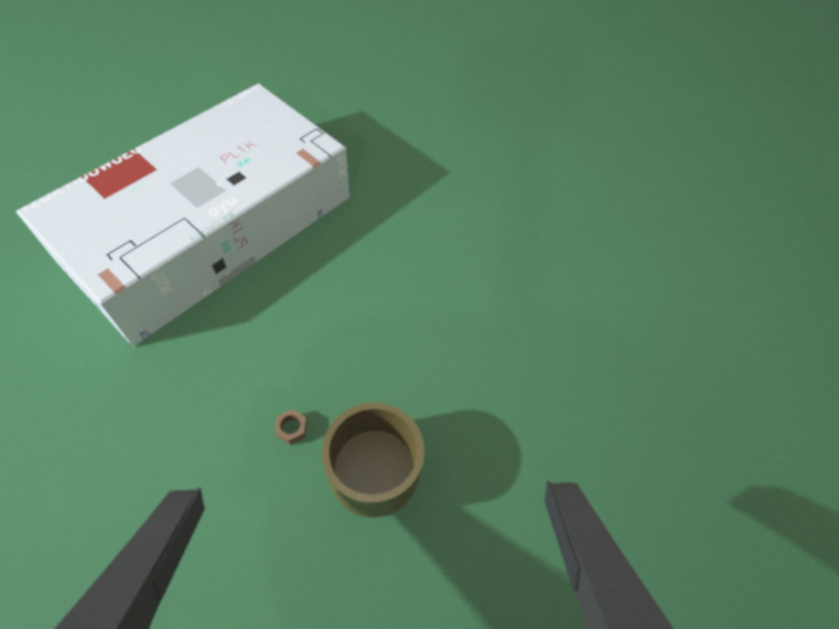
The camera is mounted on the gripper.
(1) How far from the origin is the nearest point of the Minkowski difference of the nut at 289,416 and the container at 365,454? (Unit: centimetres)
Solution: 1
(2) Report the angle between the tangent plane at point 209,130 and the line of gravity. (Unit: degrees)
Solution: 90
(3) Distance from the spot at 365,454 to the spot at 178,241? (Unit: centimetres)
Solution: 10
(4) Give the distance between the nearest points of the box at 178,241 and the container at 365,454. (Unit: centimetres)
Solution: 8
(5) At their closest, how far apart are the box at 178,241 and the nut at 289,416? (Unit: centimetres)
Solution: 6
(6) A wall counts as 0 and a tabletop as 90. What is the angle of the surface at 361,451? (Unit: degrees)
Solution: 90
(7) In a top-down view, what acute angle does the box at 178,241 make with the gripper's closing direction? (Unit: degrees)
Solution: 46
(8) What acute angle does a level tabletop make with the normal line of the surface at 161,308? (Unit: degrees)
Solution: 0
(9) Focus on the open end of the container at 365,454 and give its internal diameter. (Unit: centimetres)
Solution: 3
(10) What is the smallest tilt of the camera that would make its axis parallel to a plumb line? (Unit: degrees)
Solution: 32
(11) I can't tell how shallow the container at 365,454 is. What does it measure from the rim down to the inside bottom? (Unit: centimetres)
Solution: 2
